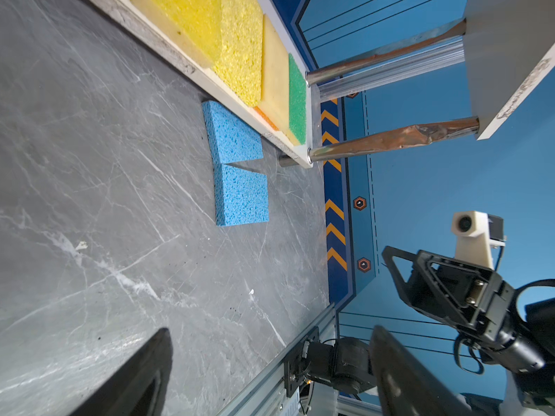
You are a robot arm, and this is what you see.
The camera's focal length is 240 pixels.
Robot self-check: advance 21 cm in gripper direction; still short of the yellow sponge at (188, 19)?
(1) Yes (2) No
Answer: 2
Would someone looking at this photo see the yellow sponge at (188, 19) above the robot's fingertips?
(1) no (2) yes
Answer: 2
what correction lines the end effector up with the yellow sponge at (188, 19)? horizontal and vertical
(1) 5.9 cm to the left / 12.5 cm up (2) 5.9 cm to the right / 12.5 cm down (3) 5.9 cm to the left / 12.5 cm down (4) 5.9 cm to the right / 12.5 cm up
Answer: 1
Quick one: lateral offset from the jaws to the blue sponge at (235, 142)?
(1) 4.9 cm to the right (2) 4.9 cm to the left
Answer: 2
